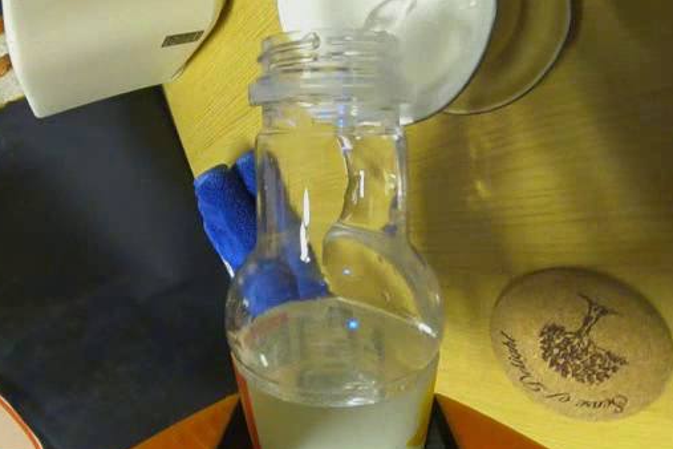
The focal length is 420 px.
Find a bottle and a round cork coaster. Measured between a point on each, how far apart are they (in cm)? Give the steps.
Bottle: pixel (333, 306), depth ≈ 8.9 cm
Round cork coaster: pixel (582, 339), depth ≈ 15.0 cm
Offset across the image ≈ 10.6 cm
Depth offset = 15.0 − 8.9 = 6.1 cm
Distance = √(offset across the image² + depth offset²) = √(10.6² + 6.1²) = 12.2 cm
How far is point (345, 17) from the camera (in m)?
0.137
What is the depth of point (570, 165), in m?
0.135
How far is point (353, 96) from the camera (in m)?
0.083
